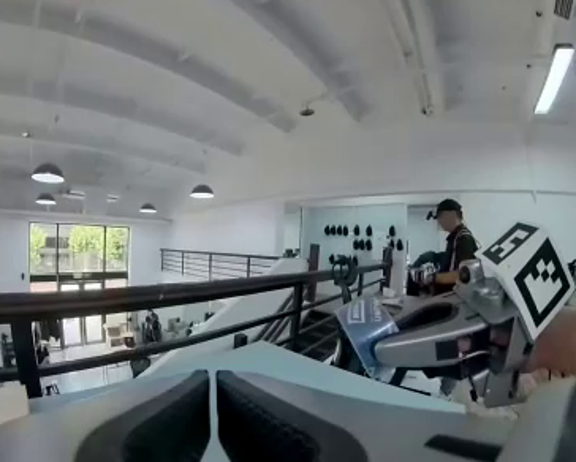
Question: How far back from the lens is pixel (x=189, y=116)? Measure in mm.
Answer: About 4240 millimeters.

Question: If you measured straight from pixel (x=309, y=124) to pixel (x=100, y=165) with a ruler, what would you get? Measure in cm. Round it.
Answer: It comes to 504 centimeters.

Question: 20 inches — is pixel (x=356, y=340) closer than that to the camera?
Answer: yes

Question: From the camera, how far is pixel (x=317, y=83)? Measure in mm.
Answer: 3628 millimeters or so.

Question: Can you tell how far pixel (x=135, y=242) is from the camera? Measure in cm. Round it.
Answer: The depth is 545 centimeters.

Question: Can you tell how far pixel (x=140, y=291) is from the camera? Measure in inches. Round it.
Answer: The camera is 25 inches from pixel (x=140, y=291).

